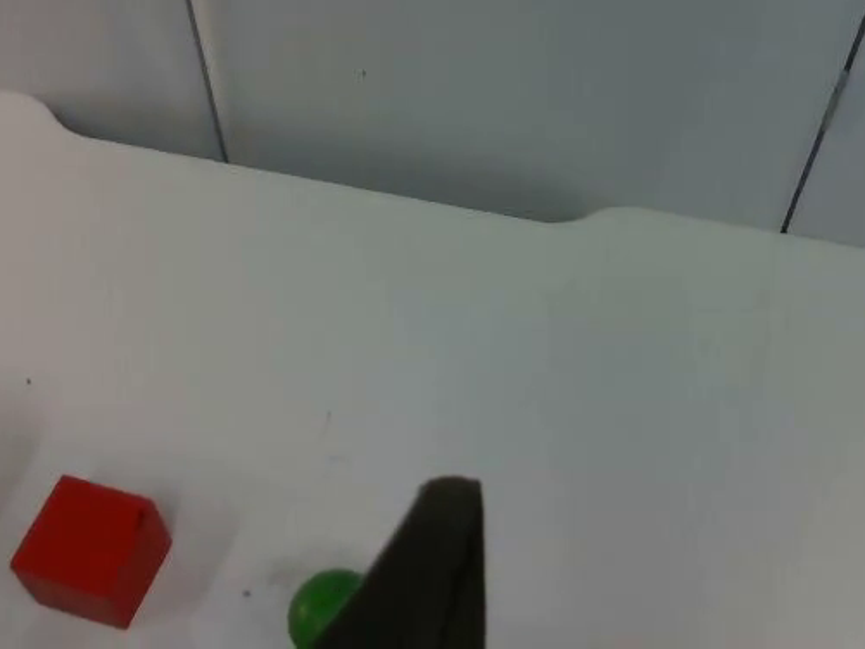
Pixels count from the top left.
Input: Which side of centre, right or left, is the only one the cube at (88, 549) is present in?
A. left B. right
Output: A
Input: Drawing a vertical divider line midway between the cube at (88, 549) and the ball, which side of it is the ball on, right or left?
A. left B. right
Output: B
